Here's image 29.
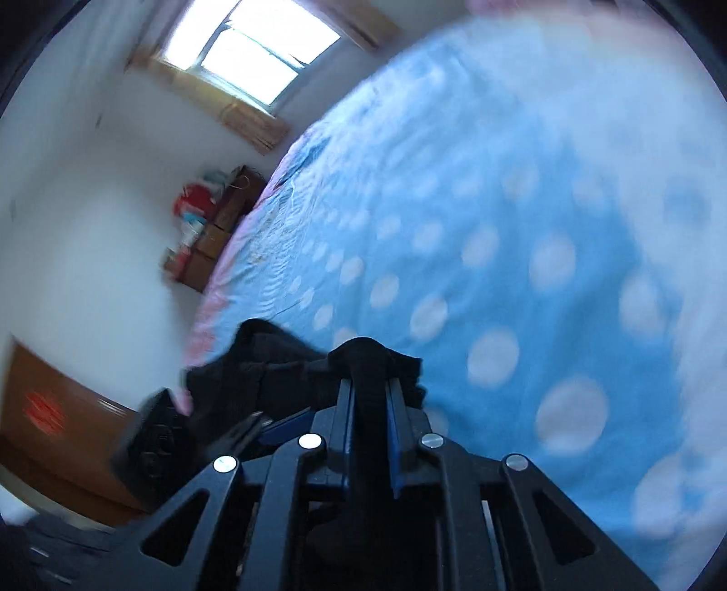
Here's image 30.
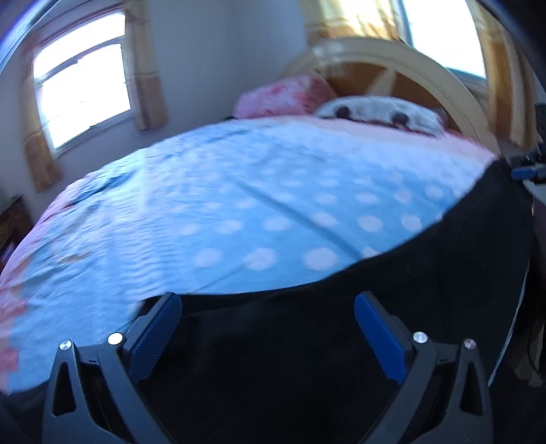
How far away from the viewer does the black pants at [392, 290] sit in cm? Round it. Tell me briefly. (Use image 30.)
Approximately 14 centimeters.
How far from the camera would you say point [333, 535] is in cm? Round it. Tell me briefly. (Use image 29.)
11 centimeters.
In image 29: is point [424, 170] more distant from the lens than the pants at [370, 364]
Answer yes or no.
Yes.
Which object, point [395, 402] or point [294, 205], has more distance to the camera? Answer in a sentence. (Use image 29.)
That's point [294, 205].
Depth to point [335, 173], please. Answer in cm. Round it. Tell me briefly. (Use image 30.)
Depth: 34 centimeters.
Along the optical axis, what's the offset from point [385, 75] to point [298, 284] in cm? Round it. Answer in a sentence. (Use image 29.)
Depth difference is -37 centimeters.
